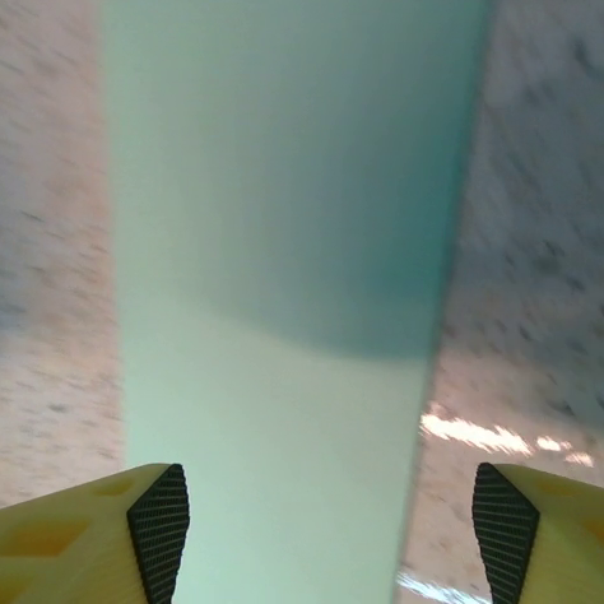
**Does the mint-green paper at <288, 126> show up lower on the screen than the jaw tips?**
No.

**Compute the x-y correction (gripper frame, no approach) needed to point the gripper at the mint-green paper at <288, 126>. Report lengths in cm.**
It's 0.9cm to the left and 5.8cm up in the gripper's frame.

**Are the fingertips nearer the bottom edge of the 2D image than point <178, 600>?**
No.

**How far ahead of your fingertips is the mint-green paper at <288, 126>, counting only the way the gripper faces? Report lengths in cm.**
Roughly 5.1cm ahead of the tips.

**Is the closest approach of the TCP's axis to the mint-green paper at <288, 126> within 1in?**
No

